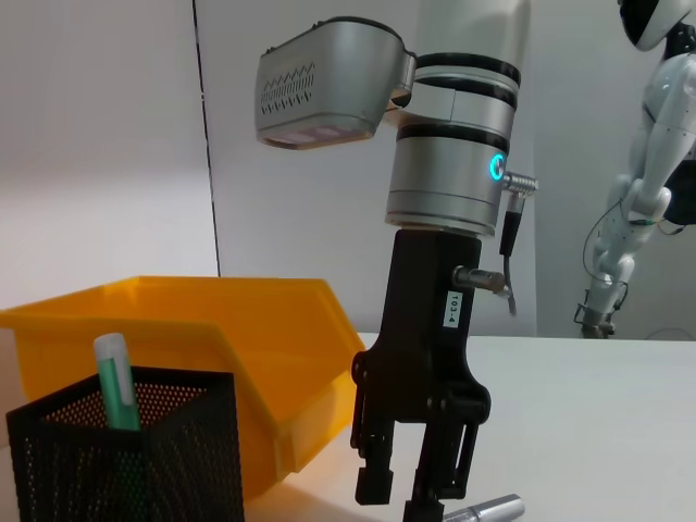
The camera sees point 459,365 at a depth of 30 cm.
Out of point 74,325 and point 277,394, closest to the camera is point 74,325.
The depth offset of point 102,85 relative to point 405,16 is -11 cm.
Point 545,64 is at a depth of 227 cm.
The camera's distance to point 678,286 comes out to 215 cm.
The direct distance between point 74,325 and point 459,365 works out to 25 cm.
